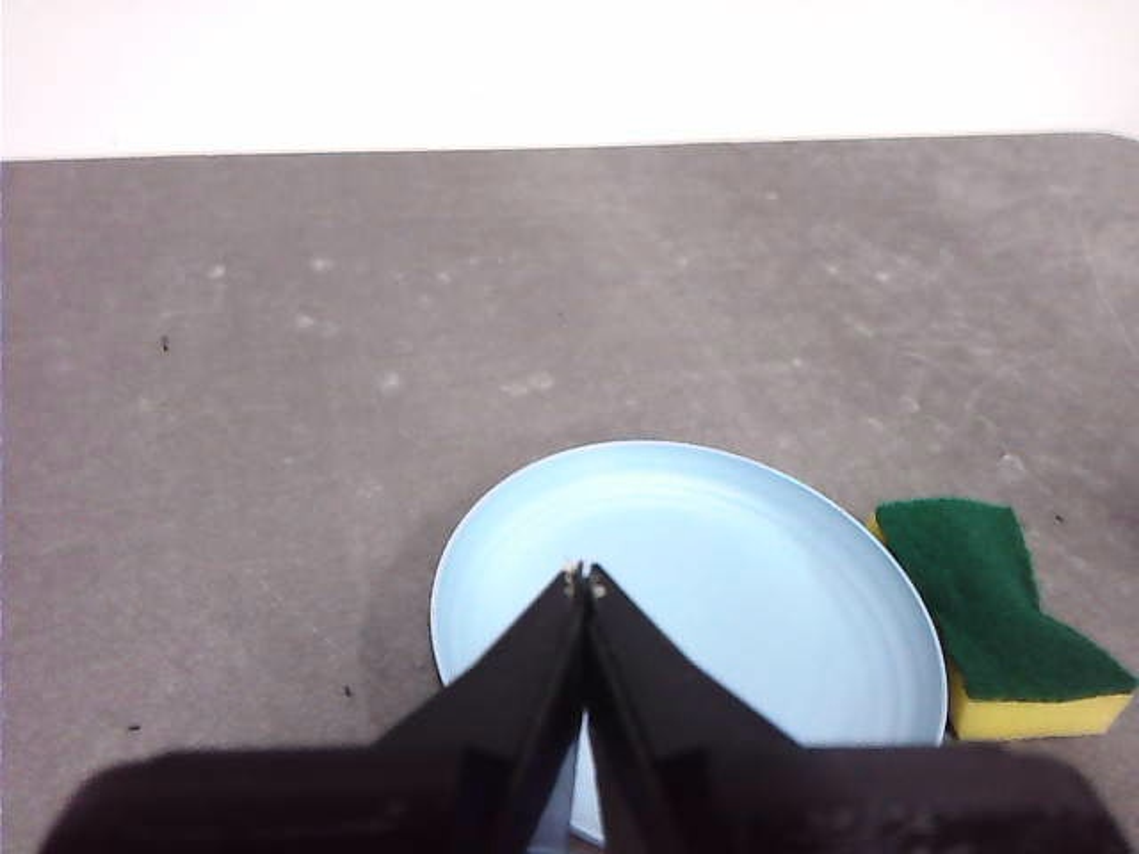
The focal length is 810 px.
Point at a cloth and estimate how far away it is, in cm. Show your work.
Location: (988, 607)
Opposite edges: (961, 498), (1057, 736)
Size in pixels = √((1057 − 961)² + (736 − 498)²) = 257 px
True size ≈ 10.4 cm
Distance = focal length × true size ÷ size in pixels = 810 × 10.4 ÷ 257 = 32.8 cm
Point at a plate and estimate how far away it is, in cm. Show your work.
Location: (748, 589)
Opposite edges: (447, 543), (931, 625)
Size in pixels = √((931 − 447)² + (625 − 543)²) = 491 px
True size ≈ 20.2 cm
Distance = focal length × true size ÷ size in pixels = 810 × 20.2 ÷ 491 = 33.3 cm
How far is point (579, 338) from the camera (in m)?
0.519
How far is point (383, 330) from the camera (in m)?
0.502
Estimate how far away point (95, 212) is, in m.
0.579
